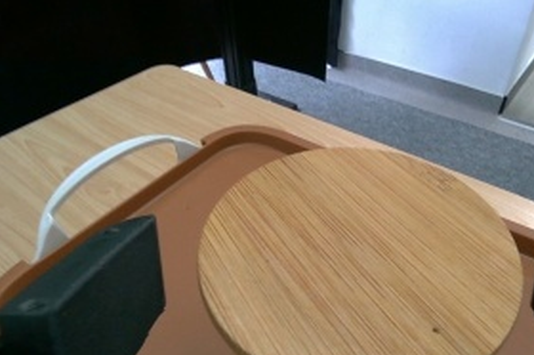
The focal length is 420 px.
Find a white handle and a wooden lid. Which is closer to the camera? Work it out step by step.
White handle: pixel (54, 237), depth ≈ 18.3 cm
Wooden lid: pixel (359, 262), depth ≈ 8.3 cm
Compare the depths: 8.3 < 18.3
Answer: wooden lid
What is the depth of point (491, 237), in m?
0.088
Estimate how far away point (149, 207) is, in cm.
21.5
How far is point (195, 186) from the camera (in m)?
0.227
